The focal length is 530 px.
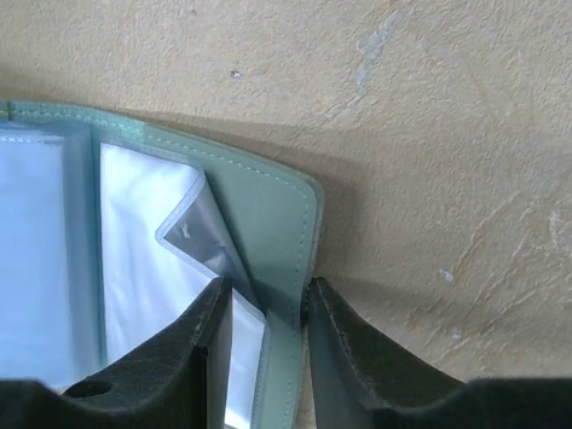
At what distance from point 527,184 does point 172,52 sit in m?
0.10

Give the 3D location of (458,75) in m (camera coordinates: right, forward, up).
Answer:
(0.041, 0.128, 0.033)

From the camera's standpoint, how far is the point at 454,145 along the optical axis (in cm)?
13.4

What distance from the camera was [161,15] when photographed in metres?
0.14

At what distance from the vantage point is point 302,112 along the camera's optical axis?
141 mm

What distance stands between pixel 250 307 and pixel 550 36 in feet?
0.34

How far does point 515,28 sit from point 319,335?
0.08m

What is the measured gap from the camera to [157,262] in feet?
0.52

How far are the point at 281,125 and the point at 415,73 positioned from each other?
0.122ft

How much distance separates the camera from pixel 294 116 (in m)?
0.14

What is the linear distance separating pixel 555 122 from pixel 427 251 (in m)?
0.04

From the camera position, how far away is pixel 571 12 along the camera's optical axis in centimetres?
11.7

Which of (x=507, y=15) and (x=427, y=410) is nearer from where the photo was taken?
(x=427, y=410)

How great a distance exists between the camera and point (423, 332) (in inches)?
6.11

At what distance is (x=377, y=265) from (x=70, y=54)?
108mm

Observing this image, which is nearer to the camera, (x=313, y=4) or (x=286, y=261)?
(x=313, y=4)

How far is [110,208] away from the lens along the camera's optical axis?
0.518ft

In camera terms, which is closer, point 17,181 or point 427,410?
point 427,410

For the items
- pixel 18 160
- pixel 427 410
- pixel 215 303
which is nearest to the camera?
pixel 427 410

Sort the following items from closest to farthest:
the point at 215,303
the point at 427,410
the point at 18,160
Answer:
the point at 427,410 < the point at 215,303 < the point at 18,160

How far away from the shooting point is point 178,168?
14.9 centimetres

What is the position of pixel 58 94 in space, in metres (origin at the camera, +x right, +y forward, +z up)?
(-0.069, 0.159, 0.036)

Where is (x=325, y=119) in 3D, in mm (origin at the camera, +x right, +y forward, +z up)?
(10, 140, 25)
